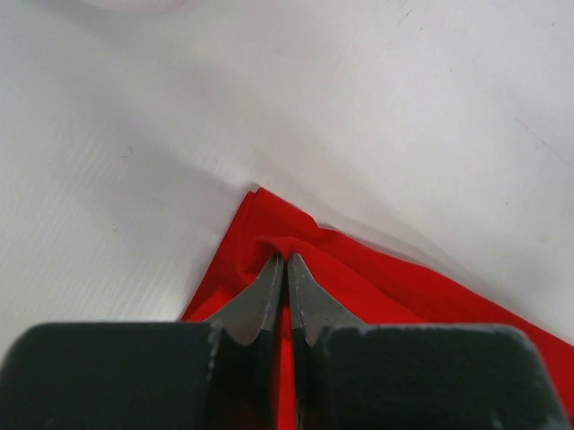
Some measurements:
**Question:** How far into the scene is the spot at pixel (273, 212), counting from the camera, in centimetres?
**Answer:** 21.6 centimetres from the camera.

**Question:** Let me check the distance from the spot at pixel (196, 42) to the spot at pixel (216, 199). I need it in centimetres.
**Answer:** 8.9 centimetres or so.

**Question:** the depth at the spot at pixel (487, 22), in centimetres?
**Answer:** The spot at pixel (487, 22) sits about 24.5 centimetres away.

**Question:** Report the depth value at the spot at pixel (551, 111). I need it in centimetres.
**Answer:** Close to 27.1 centimetres.

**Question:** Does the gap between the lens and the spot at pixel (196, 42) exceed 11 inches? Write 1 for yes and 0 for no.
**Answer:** 0

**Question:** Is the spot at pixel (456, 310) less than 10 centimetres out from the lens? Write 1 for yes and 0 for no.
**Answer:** 0

